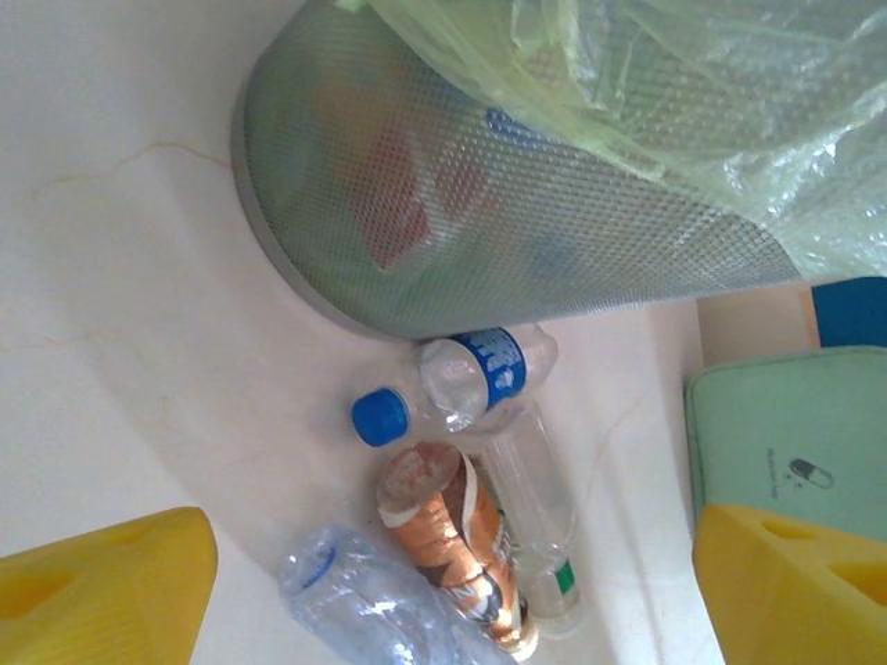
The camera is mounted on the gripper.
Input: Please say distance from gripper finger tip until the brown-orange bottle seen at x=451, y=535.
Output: I estimate 8.4 in.
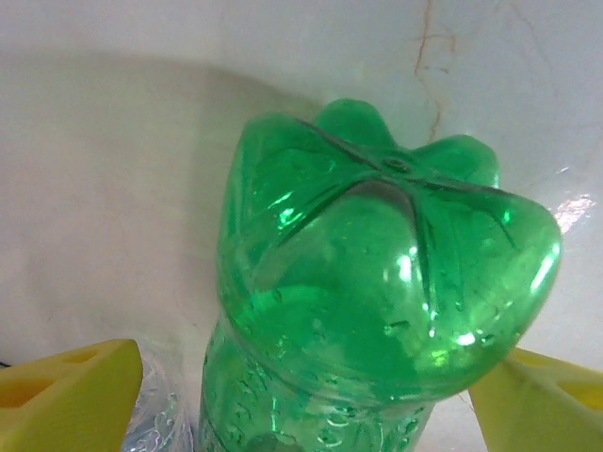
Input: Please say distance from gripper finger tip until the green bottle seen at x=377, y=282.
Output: I estimate 1.6 in.
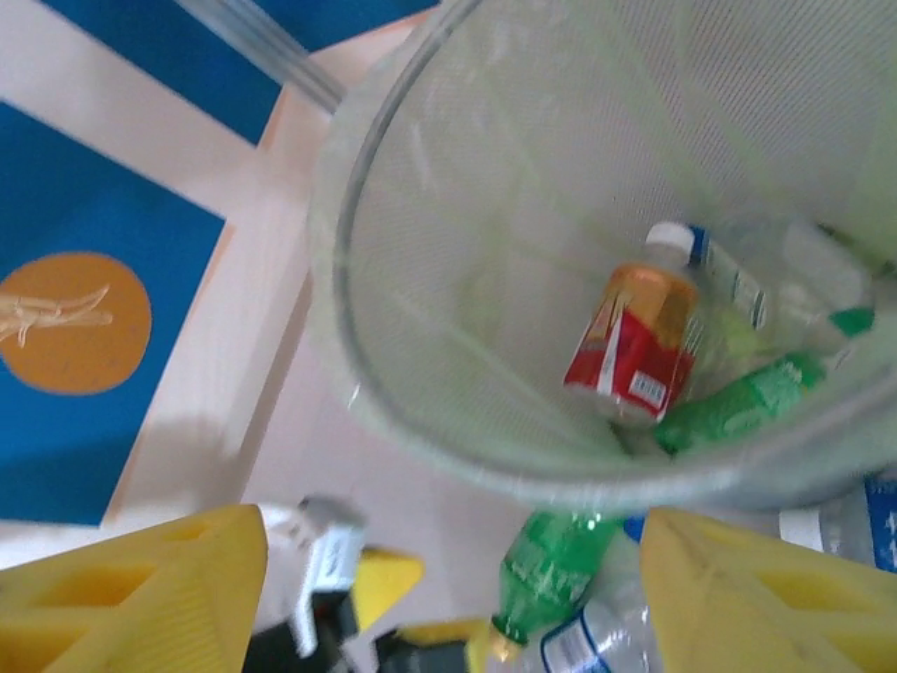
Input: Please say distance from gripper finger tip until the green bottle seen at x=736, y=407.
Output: I estimate 12.5 in.
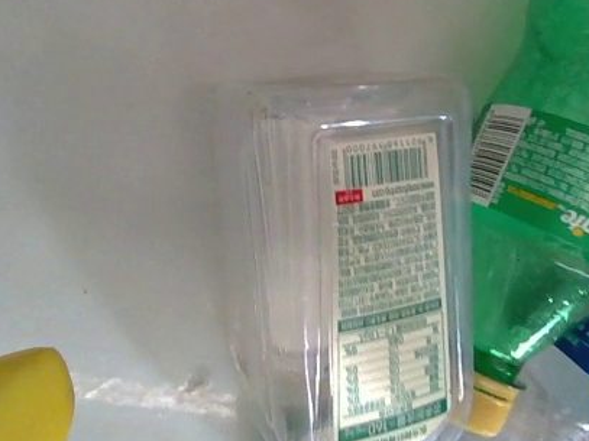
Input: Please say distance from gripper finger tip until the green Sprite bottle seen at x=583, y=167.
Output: I estimate 3.8 in.
